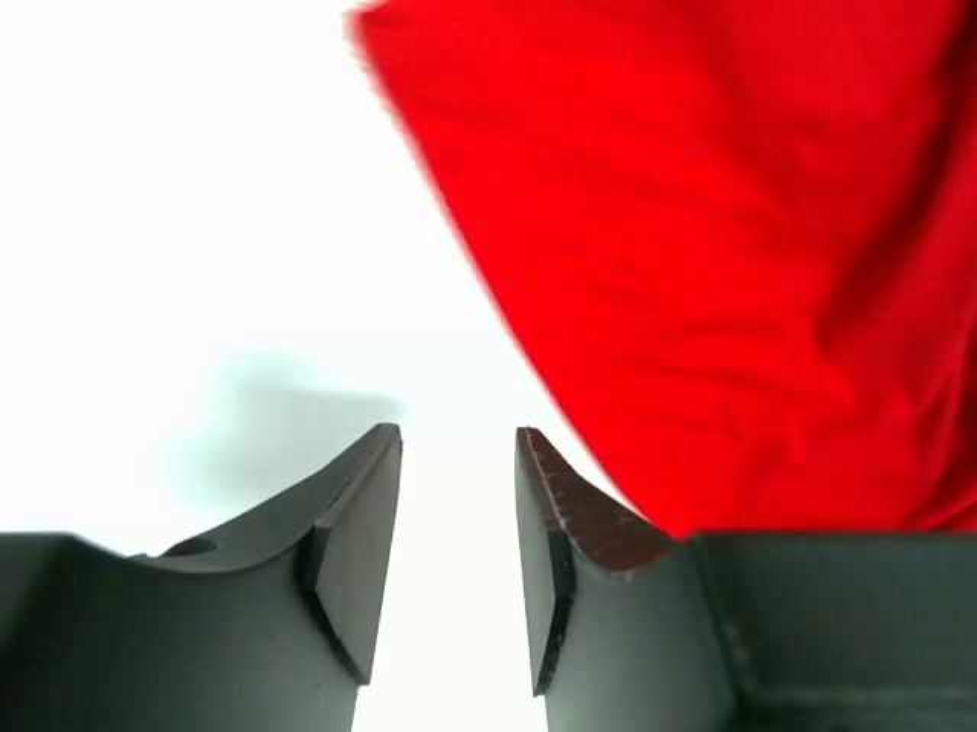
<question>What's the spacing between the jaw tips and the red cloth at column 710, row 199 in cm?</question>
<answer>13.5 centimetres</answer>
